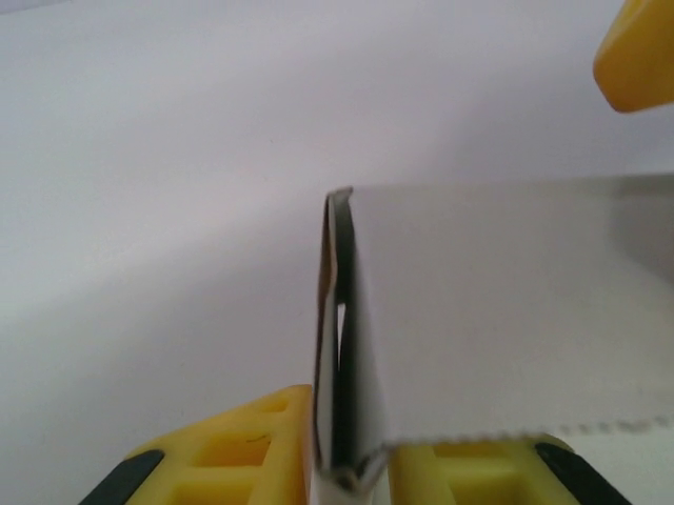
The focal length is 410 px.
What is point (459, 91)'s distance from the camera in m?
0.27

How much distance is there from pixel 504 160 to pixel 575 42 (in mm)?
170

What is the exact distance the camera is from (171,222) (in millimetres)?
190

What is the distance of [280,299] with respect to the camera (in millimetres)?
165

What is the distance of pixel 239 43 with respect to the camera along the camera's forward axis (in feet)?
1.00

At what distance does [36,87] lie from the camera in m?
0.26

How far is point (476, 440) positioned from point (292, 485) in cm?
3.1

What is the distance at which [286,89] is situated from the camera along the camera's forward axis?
264 millimetres

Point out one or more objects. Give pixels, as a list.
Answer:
- paper box (495, 316)

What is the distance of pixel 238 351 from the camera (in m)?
0.15

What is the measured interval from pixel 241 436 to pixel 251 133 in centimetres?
19.4

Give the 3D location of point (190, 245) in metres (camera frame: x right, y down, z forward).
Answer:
(-0.063, -0.003, 0.182)

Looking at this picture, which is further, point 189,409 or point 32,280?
point 32,280

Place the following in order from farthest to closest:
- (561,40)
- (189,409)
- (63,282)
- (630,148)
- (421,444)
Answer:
(561,40) > (630,148) > (63,282) > (189,409) > (421,444)

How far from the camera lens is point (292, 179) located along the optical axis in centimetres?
21.0

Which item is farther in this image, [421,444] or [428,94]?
[428,94]

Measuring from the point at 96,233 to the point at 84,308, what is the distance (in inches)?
1.62

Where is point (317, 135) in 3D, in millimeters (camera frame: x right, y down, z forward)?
(-9, -66, 234)
